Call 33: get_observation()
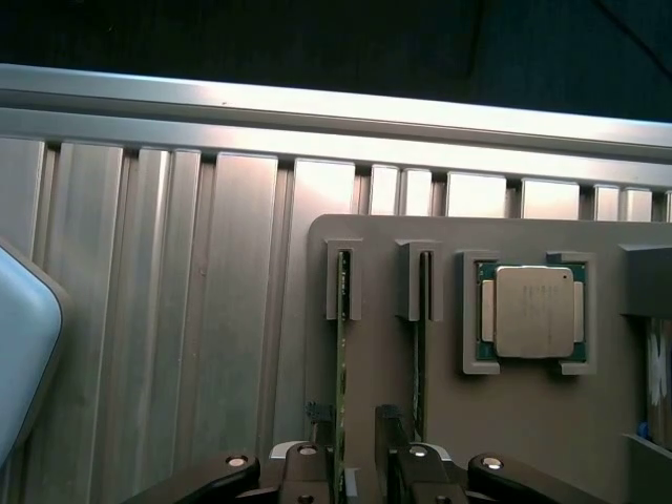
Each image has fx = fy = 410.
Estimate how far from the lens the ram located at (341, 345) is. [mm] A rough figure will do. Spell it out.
one hundred eighty-four millimetres

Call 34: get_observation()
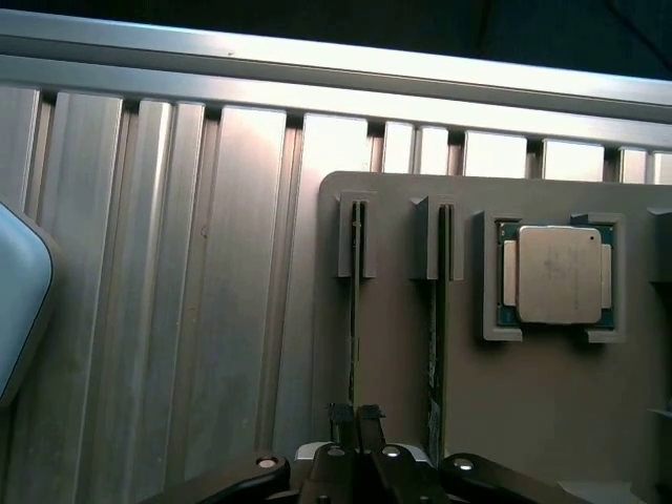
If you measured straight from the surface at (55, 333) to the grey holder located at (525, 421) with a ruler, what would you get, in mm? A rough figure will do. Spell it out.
two hundred twenty-two millimetres

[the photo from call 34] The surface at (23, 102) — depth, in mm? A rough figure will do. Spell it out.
one hundred ninety-six millimetres

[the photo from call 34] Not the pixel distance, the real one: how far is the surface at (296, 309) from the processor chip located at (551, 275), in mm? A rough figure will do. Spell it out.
one hundred fifteen millimetres

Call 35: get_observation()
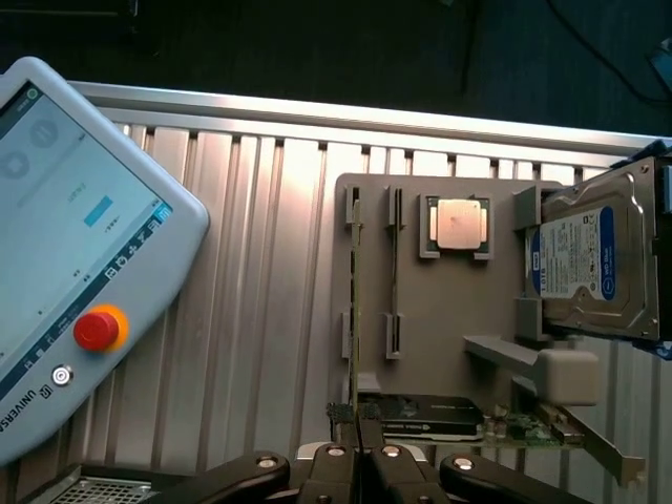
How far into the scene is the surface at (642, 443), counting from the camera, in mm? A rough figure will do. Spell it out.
three hundred sixty-eight millimetres

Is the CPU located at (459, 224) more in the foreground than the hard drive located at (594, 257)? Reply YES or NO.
NO

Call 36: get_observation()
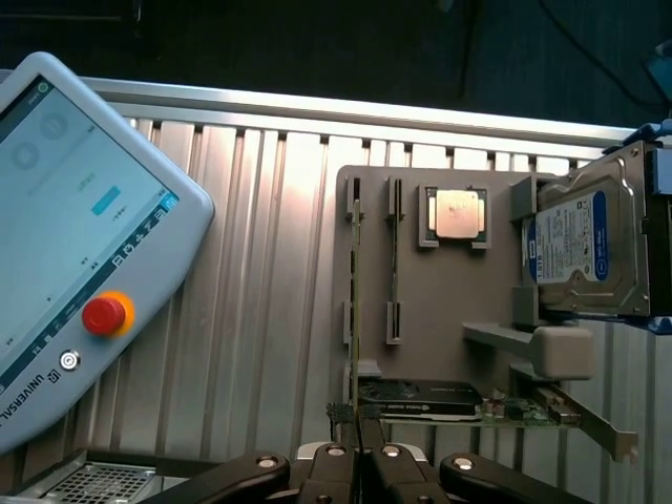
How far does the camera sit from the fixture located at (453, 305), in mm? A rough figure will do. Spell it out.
three hundred seventy millimetres

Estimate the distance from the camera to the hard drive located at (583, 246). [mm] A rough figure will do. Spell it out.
two hundred eighty-two millimetres

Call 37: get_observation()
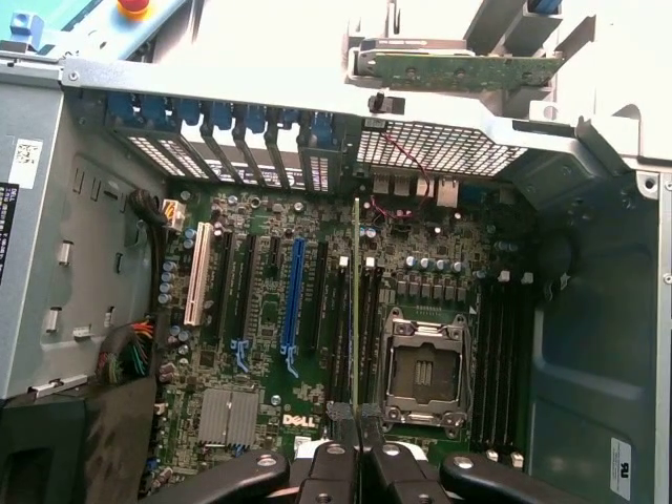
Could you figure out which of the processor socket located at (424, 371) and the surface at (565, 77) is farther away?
the surface at (565, 77)

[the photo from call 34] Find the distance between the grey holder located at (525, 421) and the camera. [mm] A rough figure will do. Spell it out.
one hundred eighty-nine millimetres

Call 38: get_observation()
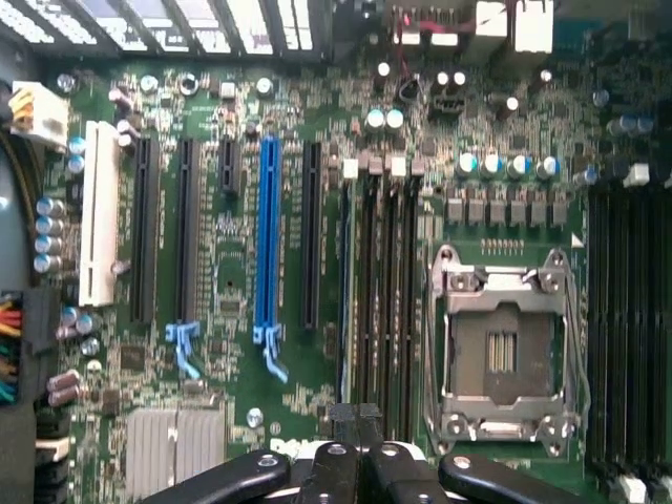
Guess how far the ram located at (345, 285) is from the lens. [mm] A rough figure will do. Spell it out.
two hundred three millimetres

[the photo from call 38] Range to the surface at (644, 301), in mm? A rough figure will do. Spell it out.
two hundred six millimetres

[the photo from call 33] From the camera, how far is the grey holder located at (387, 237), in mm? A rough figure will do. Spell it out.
two hundred seven millimetres

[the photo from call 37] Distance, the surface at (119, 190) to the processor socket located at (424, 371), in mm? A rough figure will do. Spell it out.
two hundred seventy-five millimetres

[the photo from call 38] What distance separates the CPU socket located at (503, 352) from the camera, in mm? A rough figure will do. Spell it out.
two hundred four millimetres

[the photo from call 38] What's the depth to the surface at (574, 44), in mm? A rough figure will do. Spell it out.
two hundred seven millimetres

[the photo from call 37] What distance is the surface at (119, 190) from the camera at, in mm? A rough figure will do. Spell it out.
two hundred eighty-nine millimetres

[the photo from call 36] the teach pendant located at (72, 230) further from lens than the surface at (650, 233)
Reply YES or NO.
YES

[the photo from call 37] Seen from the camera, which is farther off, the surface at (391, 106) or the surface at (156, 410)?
the surface at (156, 410)

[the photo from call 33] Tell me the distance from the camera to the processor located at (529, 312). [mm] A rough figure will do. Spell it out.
one hundred ninety-two millimetres

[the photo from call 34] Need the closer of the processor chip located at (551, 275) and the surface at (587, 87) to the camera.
the processor chip located at (551, 275)

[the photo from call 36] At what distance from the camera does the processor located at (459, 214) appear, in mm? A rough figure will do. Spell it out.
three hundred sixty-four millimetres

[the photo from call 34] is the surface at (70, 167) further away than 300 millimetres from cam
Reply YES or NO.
NO

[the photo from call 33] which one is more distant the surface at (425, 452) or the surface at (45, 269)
the surface at (45, 269)

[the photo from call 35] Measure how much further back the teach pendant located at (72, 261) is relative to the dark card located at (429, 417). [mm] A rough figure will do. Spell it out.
forty-five millimetres

